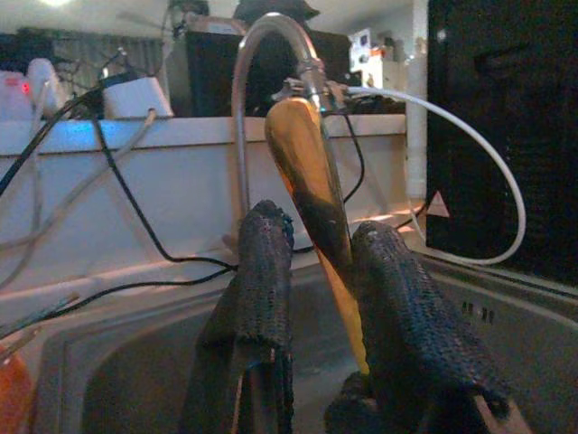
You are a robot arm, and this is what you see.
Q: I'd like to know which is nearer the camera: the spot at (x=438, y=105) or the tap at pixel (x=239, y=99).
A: tap at pixel (x=239, y=99)
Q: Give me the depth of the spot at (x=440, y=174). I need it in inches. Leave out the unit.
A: 22.7
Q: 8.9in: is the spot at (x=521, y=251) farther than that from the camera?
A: Yes
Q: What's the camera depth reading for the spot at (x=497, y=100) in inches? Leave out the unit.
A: 19.0
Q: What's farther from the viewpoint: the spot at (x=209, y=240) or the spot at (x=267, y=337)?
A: spot at (x=209, y=240)
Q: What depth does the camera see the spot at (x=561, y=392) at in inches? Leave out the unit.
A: 15.2
